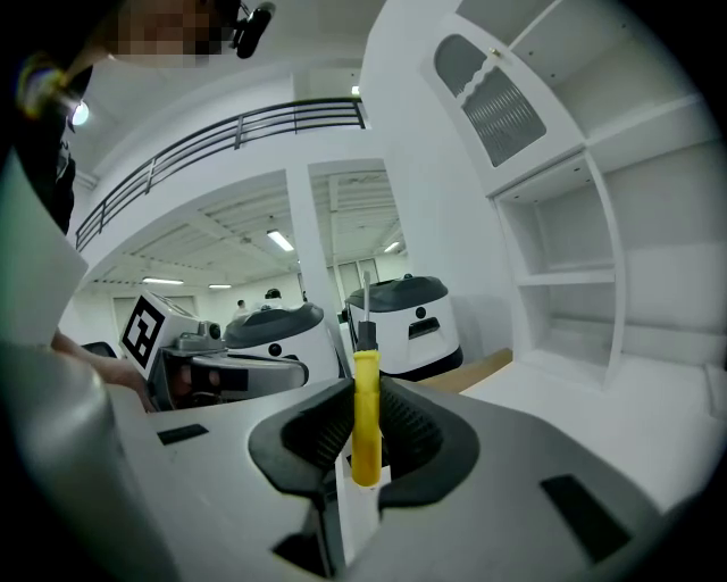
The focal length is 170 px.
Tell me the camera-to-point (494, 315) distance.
0.79 m.
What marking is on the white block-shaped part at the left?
It has a black and white square marker pattern, like a printed tag.
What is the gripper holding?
A screwdriver with a yellow handle
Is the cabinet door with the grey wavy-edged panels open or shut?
Shut
